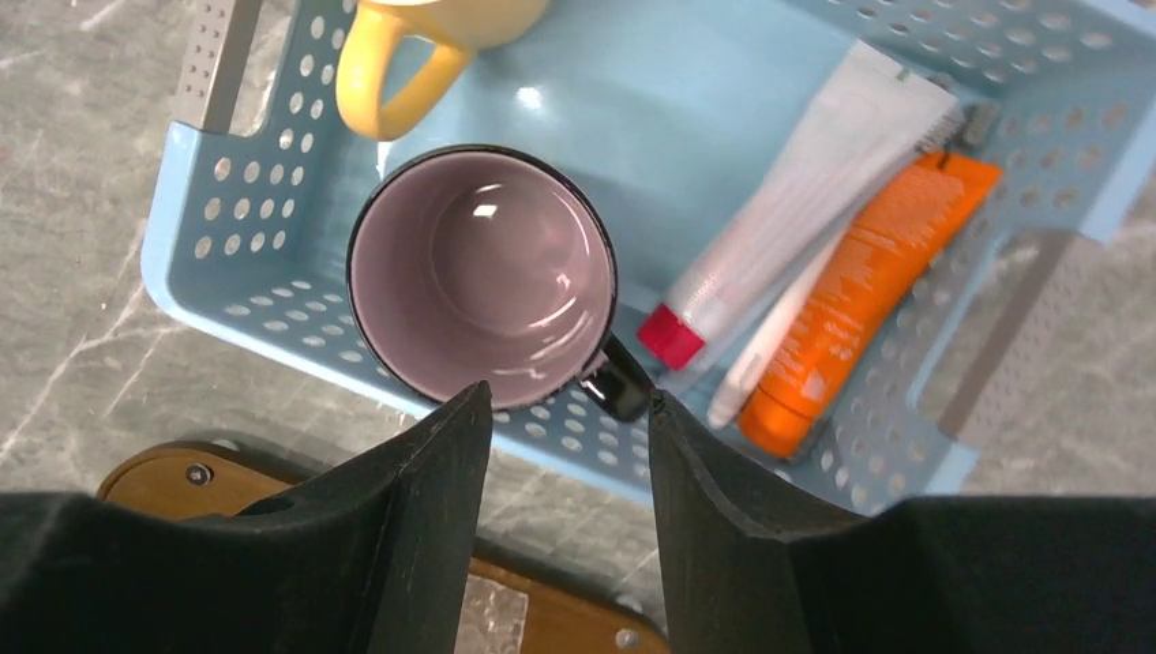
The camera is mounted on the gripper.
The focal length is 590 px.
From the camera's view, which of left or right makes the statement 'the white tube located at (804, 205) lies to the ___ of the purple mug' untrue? Left.
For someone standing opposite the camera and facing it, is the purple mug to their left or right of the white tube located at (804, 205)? Right.
